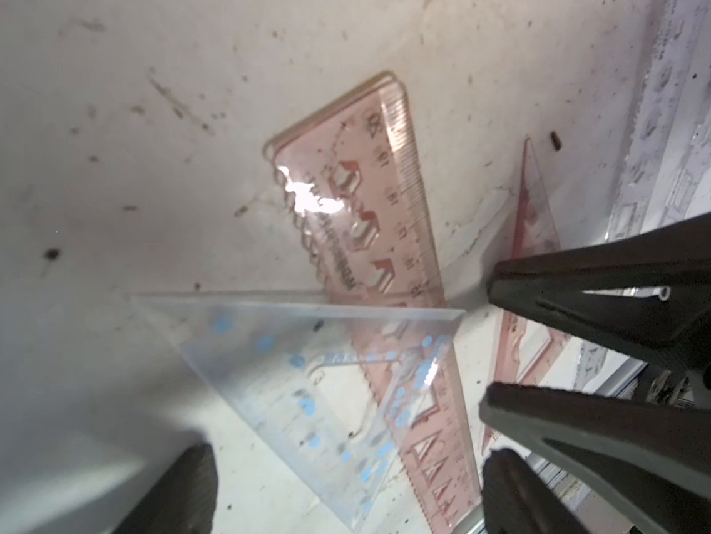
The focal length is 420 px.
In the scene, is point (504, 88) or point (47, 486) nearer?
point (47, 486)

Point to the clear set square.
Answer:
(315, 383)

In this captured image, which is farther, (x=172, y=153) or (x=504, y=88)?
(x=504, y=88)

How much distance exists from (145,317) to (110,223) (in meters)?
0.018

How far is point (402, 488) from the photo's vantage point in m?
0.168

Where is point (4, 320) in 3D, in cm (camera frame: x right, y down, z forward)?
(-5.2, 0.7, 6.3)

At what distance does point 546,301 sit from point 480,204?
0.132 feet

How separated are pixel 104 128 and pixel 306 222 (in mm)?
39

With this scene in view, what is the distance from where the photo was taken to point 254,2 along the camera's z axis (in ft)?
0.205

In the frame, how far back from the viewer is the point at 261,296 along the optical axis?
8.9 cm

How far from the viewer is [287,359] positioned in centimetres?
10.1

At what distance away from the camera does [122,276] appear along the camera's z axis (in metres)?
0.070

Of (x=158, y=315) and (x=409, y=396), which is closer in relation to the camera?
(x=158, y=315)

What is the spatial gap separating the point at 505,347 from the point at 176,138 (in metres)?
0.143

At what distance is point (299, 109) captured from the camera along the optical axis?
0.245 ft

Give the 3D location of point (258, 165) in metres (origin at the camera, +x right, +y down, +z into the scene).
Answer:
(-0.017, -0.017, 0.075)

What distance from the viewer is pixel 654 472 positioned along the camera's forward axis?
0.097m

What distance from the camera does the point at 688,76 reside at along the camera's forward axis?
163mm
